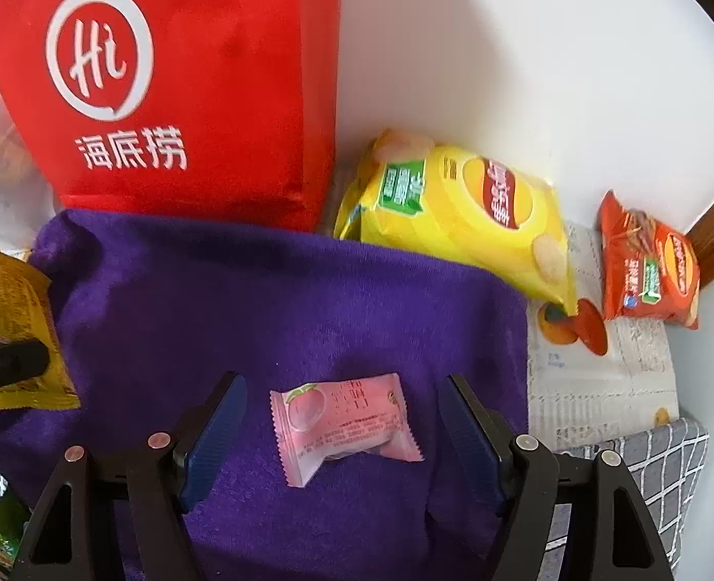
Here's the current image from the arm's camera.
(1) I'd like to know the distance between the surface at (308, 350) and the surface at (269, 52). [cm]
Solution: about 14.8cm
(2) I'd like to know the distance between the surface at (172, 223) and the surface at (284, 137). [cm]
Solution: about 10.1cm
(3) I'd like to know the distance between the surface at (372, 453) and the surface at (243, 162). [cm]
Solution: about 15.9cm
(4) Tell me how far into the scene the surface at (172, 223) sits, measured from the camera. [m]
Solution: about 0.177m
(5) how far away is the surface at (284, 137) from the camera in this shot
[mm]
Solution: about 129mm
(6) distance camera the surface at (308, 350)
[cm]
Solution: about 17.4cm
